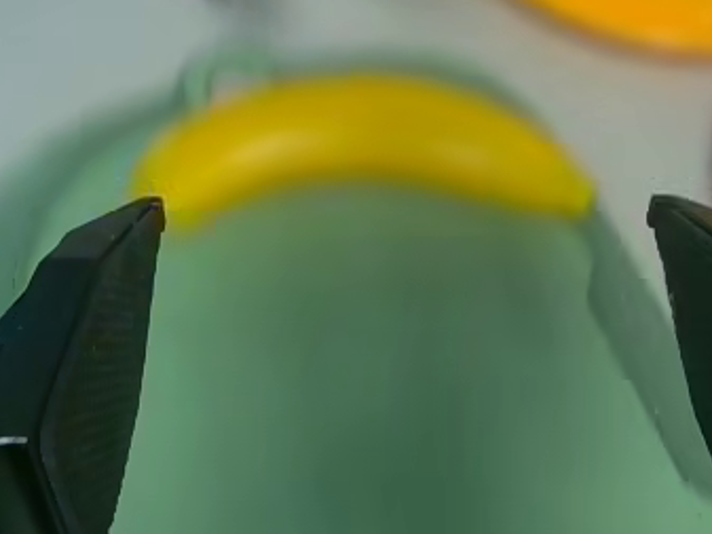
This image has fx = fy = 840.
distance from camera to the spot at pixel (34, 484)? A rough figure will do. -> About 8 cm.
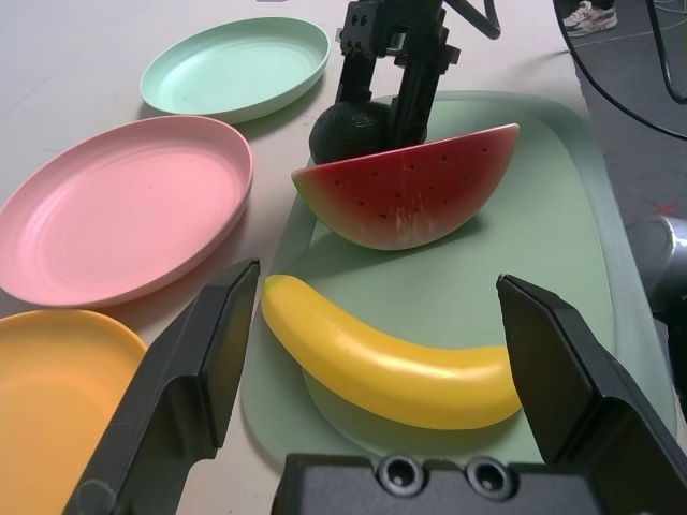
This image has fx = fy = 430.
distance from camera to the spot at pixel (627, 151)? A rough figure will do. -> About 145 cm.
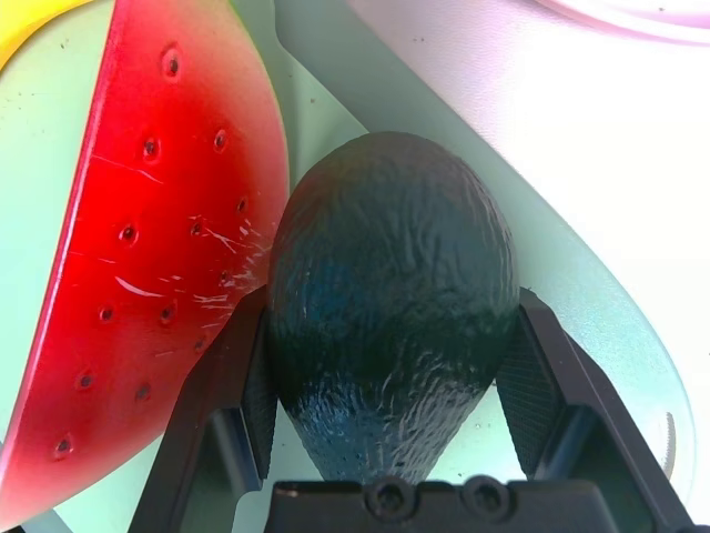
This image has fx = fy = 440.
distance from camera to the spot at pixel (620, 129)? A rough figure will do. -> About 13 cm.
